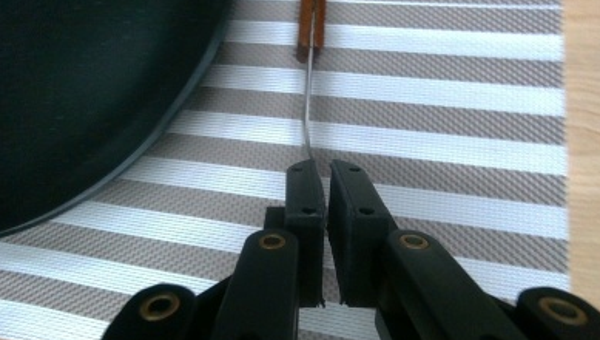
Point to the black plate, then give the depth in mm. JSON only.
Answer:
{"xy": [62, 88], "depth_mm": 146}

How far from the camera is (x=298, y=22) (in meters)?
0.149

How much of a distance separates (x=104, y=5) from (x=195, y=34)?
0.058 meters

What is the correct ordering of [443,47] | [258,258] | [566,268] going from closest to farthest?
[258,258] → [566,268] → [443,47]

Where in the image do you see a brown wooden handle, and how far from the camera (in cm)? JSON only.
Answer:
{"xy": [312, 19], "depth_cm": 13.5}

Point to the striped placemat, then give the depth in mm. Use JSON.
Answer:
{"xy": [440, 144], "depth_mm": 130}

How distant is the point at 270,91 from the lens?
0.143 metres

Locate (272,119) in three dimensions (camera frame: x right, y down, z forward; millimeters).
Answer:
(-12, -21, 140)

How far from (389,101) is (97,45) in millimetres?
131

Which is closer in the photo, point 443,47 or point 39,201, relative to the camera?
point 39,201

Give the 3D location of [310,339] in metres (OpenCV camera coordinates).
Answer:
(0.004, 0.061, 0.119)

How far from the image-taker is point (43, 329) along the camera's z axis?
131mm

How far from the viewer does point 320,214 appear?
0.249ft

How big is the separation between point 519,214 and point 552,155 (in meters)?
0.025

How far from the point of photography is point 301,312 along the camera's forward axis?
0.398 feet

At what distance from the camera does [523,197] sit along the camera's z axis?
12.2 centimetres

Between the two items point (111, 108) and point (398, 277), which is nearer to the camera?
point (398, 277)

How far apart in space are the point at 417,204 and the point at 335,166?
0.045 metres

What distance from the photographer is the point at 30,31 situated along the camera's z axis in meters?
0.156

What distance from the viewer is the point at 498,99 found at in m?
0.131
